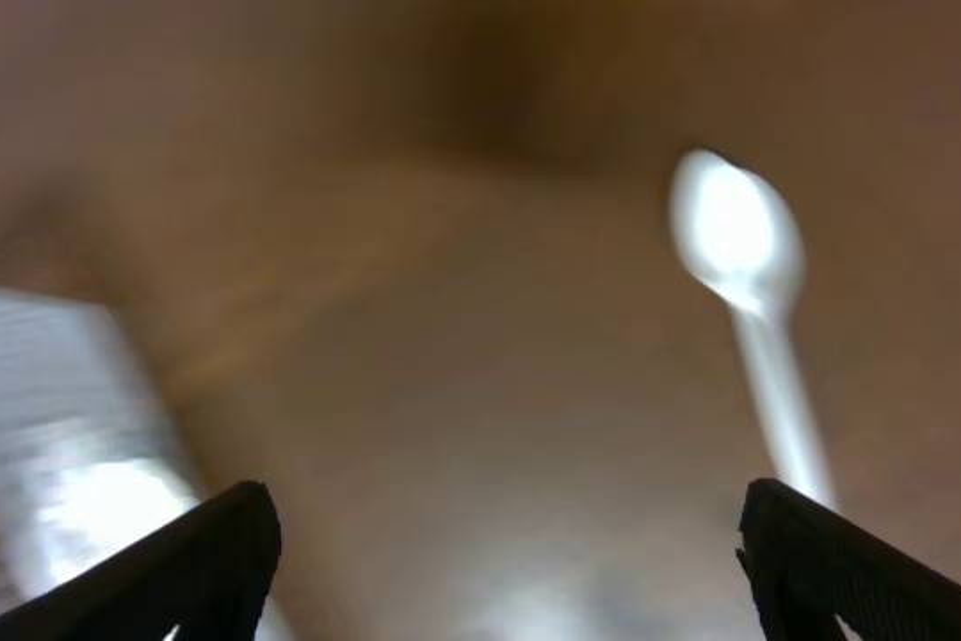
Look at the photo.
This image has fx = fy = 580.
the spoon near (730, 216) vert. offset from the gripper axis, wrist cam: 5 mm up
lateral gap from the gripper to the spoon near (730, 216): 103 mm to the right
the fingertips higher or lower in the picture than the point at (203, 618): higher
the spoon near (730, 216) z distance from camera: 258 mm
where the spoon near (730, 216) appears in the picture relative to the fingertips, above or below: above
